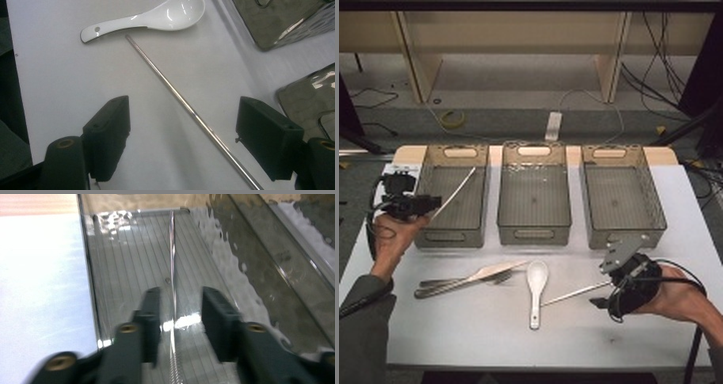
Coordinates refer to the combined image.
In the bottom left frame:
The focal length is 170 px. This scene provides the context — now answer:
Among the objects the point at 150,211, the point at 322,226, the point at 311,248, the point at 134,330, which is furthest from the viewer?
the point at 322,226

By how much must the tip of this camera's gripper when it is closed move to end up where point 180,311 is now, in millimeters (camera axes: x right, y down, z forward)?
(5, 18, 79)

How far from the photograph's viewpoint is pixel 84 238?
0.219m

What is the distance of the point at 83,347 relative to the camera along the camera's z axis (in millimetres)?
161

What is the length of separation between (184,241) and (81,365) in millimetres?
215

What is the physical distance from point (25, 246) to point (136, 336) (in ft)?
0.717

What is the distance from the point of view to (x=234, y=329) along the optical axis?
74 millimetres

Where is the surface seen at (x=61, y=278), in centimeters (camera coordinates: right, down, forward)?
(-11.8, -1.1, 19.0)

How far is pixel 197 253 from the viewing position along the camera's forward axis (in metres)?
0.237

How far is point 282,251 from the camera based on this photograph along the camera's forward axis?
232mm

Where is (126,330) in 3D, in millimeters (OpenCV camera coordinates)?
(-16, 17, 69)

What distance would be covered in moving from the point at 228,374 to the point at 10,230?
300 millimetres

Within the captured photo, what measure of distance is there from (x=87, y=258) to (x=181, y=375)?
0.168 metres

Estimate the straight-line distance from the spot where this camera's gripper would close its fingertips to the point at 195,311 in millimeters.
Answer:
87

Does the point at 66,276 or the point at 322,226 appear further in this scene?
the point at 322,226

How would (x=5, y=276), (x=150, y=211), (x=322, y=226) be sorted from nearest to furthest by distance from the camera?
(x=5, y=276), (x=150, y=211), (x=322, y=226)

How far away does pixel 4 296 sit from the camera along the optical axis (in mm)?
171

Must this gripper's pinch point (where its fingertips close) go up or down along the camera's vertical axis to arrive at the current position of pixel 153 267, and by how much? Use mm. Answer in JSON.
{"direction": "up", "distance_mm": 34}

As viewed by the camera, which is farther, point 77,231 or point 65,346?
point 77,231

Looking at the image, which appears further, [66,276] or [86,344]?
[66,276]

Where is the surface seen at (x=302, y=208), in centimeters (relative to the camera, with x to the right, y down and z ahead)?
(25.4, -15.2, 32.1)

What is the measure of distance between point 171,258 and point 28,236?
0.585 ft

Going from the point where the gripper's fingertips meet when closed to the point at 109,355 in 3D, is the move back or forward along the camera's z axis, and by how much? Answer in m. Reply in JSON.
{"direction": "back", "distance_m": 0.059}

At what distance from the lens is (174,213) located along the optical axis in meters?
0.269

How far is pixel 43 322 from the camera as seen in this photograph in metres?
0.166

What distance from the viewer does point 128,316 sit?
181 millimetres

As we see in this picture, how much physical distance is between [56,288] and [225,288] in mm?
196
